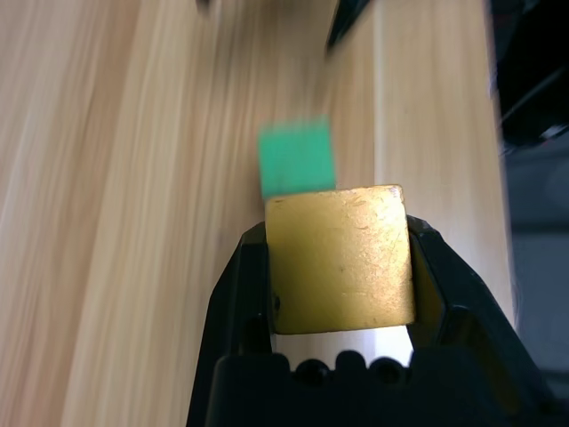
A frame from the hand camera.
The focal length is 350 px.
What depth would a depth sensor at the camera report for the spot at pixel 342,134, in centimeters? Leave out the unit.
27.6
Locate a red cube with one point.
Not found.
Locate the green block with one point.
298,160
